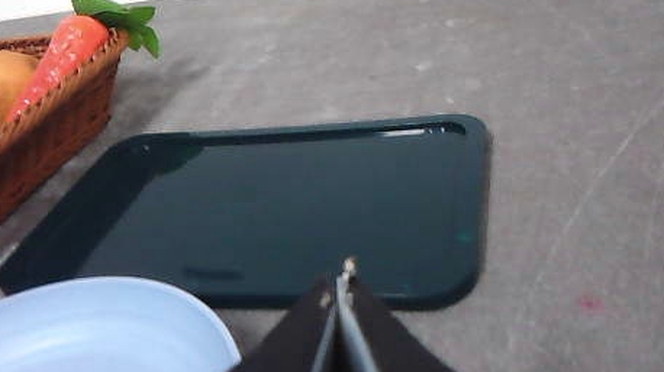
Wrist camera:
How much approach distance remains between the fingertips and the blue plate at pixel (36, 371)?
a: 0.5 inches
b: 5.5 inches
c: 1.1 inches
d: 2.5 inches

b

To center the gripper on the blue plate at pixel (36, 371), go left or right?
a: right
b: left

b

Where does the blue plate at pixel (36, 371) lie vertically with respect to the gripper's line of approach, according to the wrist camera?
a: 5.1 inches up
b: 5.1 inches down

b

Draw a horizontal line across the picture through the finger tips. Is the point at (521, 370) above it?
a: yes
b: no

b

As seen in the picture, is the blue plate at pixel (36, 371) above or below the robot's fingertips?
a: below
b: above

a

